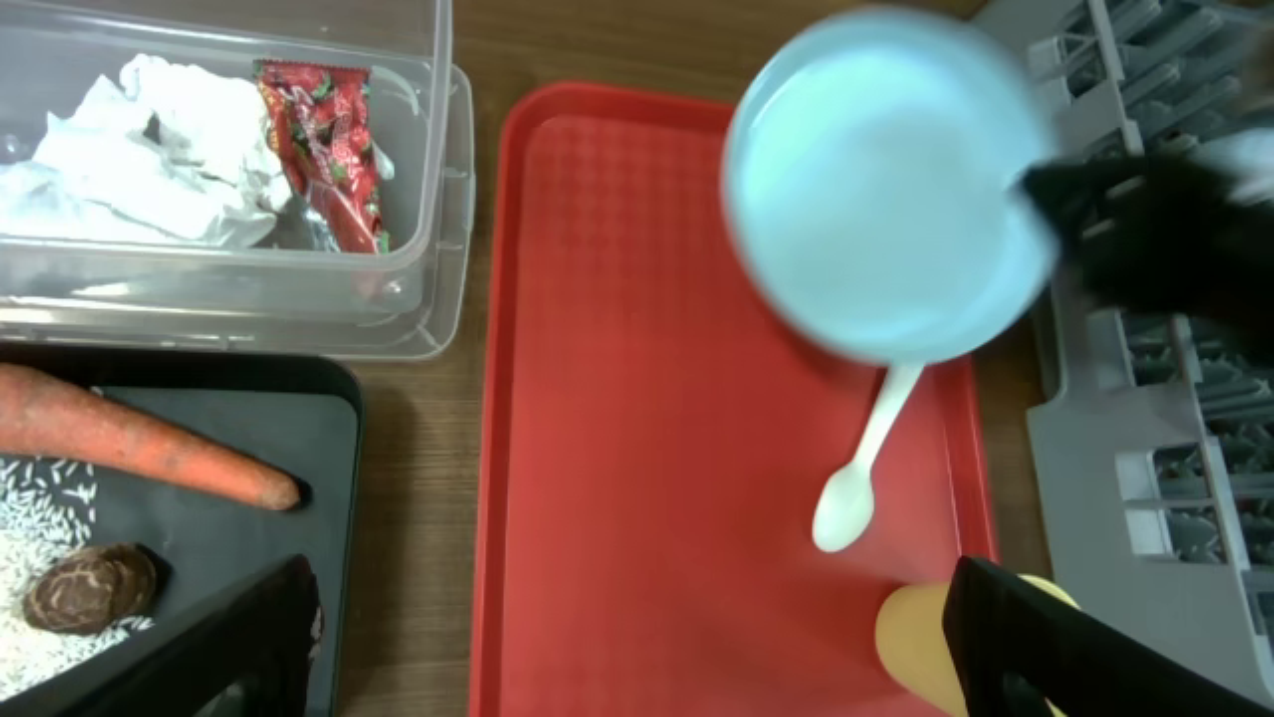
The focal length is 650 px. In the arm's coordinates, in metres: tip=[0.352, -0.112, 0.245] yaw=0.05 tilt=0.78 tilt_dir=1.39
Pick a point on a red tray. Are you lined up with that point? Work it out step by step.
Red tray: at (665, 606)
Where the gripper would land if it went straight down: (526, 567)
Error right in the picture ≈ 0.074 m
Error up in the picture ≈ -0.020 m
Picture right, in the arm's axes = (cos(yaw), sin(yaw)) = (cos(0.05), sin(0.05)) = (0.999, 0.050)
Picture up, in the arm's axes = (-sin(yaw), cos(yaw)) = (-0.050, 0.999)
Move = error right × picture right + error up × picture up = 0.074 × (0.999, 0.050) + (-0.020) × (-0.050, 0.999) = (0.075, -0.016) m
Target = tip + move = (0.352, -0.112) + (0.075, -0.016) = (0.427, -0.128) m
Length of the move = √(0.075² + (-0.016)²) = 0.077 m
Lined up (within 0.02 m)? 0.077 ≥ 0.02, so no
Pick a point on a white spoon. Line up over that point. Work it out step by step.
White spoon: at (847, 500)
Where the gripper would land if it went straight down: (526, 567)
Error right in the picture ≈ 0.182 m
Error up in the picture ≈ 0.037 m
Picture right, in the arm's axes = (cos(yaw), sin(yaw)) = (cos(0.05), sin(0.05)) = (0.999, 0.050)
Picture up, in the arm's axes = (-sin(yaw), cos(yaw)) = (-0.050, 0.999)
Move = error right × picture right + error up × picture up = 0.182 × (0.999, 0.050) + 0.037 × (-0.050, 0.999) = (0.180, 0.046) m
Target = tip + move = (0.352, -0.112) + (0.180, 0.046) = (0.532, -0.066) m
Length of the move = √(0.180² + 0.046²) = 0.186 m
Lined up already (within 0.02 m)? 0.186 ≥ 0.02, so no
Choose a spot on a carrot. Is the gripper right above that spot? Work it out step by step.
Carrot: at (60, 421)
Where the gripper would land if it went straight down: (526, 567)
Error right in the picture ≈ -0.203 m
Error up in the picture ≈ 0.059 m
Picture right, in the arm's axes = (cos(yaw), sin(yaw)) = (cos(0.05), sin(0.05)) = (0.999, 0.050)
Picture up, in the arm's axes = (-sin(yaw), cos(yaw)) = (-0.050, 0.999)
Move = error right × picture right + error up × picture up = -0.203 × (0.999, 0.050) + 0.059 × (-0.050, 0.999) = (-0.206, 0.049) m
Target = tip + move = (0.352, -0.112) + (-0.206, 0.049) = (0.146, -0.063) m
Length of the move = √((-0.206)² + 0.049²) = 0.212 m
Lined up (within 0.02 m)? 0.212 ≥ 0.02, so no
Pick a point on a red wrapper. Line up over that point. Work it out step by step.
Red wrapper: at (315, 96)
Where the gripper would land if it went straight down: (526, 567)
Error right in the picture ≈ -0.124 m
Error up in the picture ≈ 0.231 m
Picture right, in the arm's axes = (cos(yaw), sin(yaw)) = (cos(0.05), sin(0.05)) = (0.999, 0.050)
Picture up, in the arm's axes = (-sin(yaw), cos(yaw)) = (-0.050, 0.999)
Move = error right × picture right + error up × picture up = -0.124 × (0.999, 0.050) + 0.231 × (-0.050, 0.999) = (-0.135, 0.225) m
Target = tip + move = (0.352, -0.112) + (-0.135, 0.225) = (0.217, 0.113) m
Length of the move = √((-0.135)² + 0.225²) = 0.262 m
Lined up already (within 0.02 m)? 0.262 ≥ 0.02, so no
